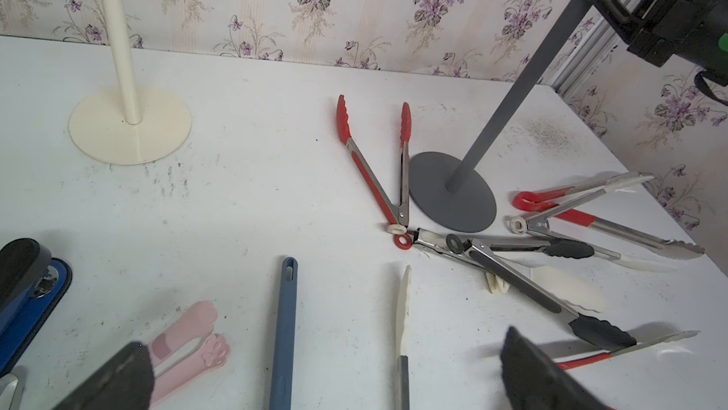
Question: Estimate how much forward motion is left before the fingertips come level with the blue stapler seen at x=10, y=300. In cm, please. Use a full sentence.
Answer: Only counting the approach direction, the blue stapler is forward of the fingertip plane by 13.0 cm.

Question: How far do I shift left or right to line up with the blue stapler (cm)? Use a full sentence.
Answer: Taken left-right from the claw, the blue stapler is located 23.7 cm to the left.

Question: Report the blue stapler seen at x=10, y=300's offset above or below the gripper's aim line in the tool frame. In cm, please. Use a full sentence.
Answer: The up/down offset of the blue stapler seen at x=10, y=300 from the tool axis, in gripper coordinates, is 12.3 cm down.

